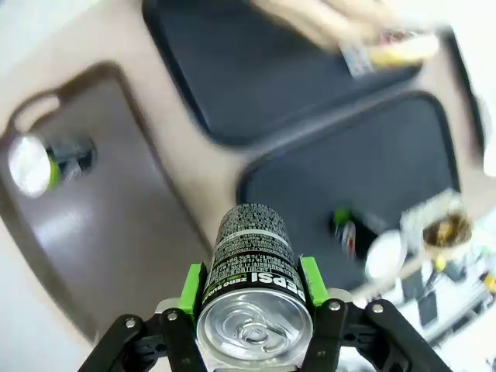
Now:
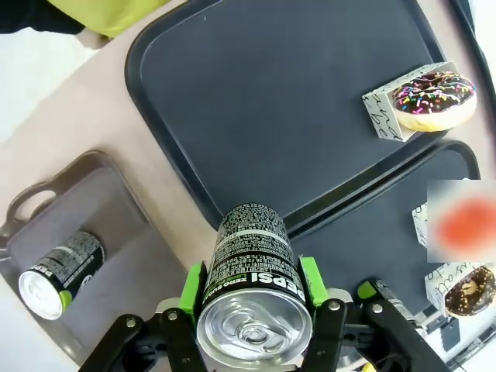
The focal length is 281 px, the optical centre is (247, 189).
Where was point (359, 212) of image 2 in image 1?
[335, 136]
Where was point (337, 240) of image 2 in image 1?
[314, 161]
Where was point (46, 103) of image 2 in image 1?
[66, 23]
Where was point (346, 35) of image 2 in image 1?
out of view
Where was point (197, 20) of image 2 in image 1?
out of view
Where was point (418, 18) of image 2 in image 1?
out of view
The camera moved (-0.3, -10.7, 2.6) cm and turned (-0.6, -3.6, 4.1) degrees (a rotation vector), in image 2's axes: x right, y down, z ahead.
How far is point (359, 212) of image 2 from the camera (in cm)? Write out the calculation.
Same point in image 1: (335, 136)
Lens distortion: too large to triangulate
Depth by eye: about 31.1 cm
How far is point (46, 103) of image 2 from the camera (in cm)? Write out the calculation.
Same point in image 1: (66, 23)
Lens distortion: too large to triangulate
Depth by eye: about 26.2 cm
